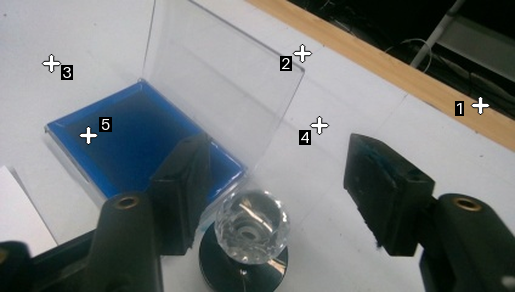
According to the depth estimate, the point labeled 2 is 33.0 cm from the camera.
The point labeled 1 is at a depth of 34.5 cm.
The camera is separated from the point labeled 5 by 19.8 cm.
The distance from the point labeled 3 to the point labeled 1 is 50.7 cm.
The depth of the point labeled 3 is 25.9 cm.
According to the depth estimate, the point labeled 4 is 25.6 cm from the camera.
